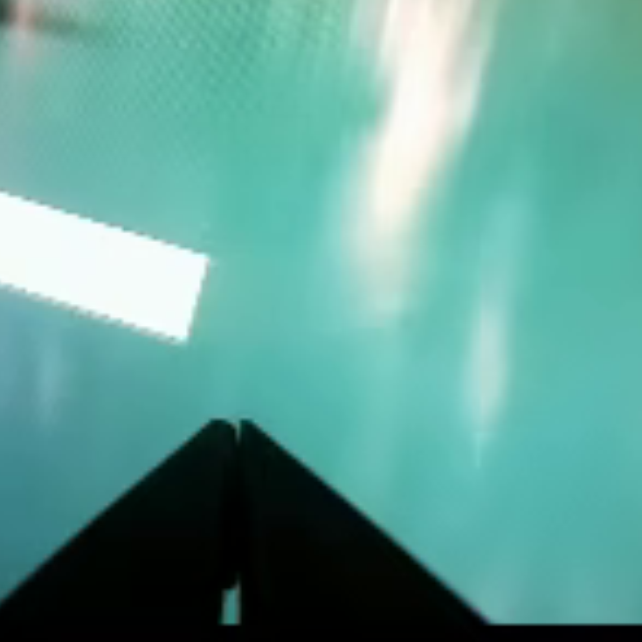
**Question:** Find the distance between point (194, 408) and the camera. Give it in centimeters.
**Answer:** 35.9 cm.

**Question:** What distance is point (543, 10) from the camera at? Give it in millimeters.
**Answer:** 337 mm.

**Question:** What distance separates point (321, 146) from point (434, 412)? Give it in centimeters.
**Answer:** 10.0 cm.

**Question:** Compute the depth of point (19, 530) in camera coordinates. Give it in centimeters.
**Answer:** 36.8 cm.

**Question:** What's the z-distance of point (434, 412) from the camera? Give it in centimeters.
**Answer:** 35.5 cm.

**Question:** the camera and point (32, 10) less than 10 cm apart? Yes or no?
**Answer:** No.

